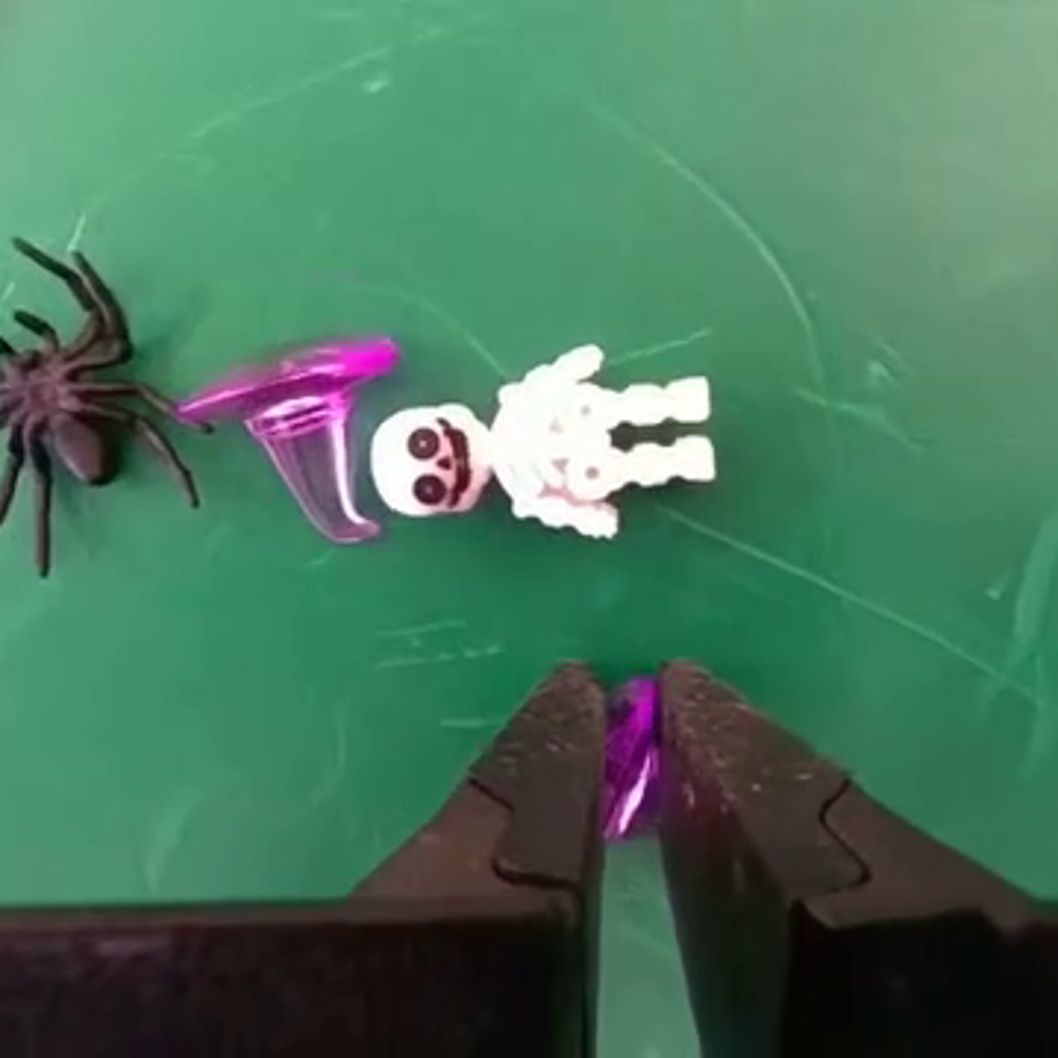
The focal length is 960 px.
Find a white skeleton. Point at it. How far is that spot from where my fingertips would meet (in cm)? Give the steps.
Where the fingertips would meet: pixel (630, 705), depth ~ 11.0 cm
White skeleton: pixel (545, 451), depth ~ 9.9 cm
Ahead = object depth - fingertip depth = 9.9 - 11.0 = -1.1 cm
Right of the fingertips ~ -1.0 cm
Down from the fingertips ~ -2.8 cm
Total distance = sqrt(ahead**2 + right**2 + down**2) = sqrt((-1.1)**2 + (-1.0)**2 + (-2.8)**2) = 3.2 cm
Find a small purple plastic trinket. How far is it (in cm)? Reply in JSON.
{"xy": [289, 395], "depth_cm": 10.0}
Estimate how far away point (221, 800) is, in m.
0.117
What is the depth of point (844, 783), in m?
0.075
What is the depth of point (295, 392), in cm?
10.1
